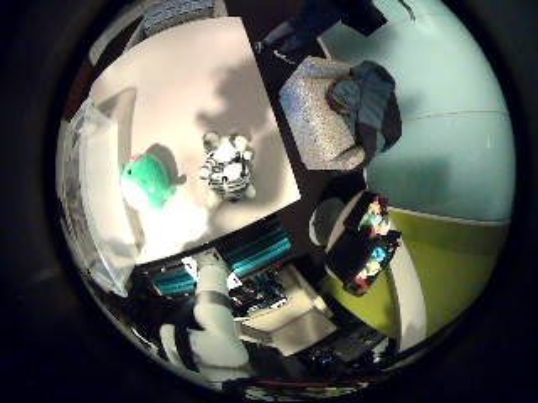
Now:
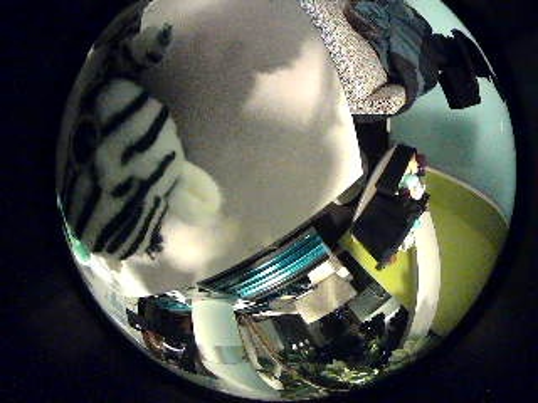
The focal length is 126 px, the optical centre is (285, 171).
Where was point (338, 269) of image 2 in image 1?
[314, 298]
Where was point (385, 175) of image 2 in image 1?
[352, 216]
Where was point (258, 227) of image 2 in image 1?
[260, 208]
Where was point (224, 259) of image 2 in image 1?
[244, 220]
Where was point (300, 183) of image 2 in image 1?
[274, 196]
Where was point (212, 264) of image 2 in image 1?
[239, 222]
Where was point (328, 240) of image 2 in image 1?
[309, 281]
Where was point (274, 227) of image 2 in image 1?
[265, 210]
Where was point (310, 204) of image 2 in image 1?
[278, 204]
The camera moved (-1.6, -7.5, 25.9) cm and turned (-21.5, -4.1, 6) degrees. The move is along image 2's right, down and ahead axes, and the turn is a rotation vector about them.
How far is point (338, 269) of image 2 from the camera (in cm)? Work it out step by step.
Same point in image 1: (314, 298)
Lens distortion: too large to triangulate
Estimated depth ≈ 79.5 cm
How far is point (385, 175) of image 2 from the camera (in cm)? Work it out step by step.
Same point in image 1: (352, 216)
Lens distortion: too large to triangulate
Estimated depth ≈ 63.7 cm
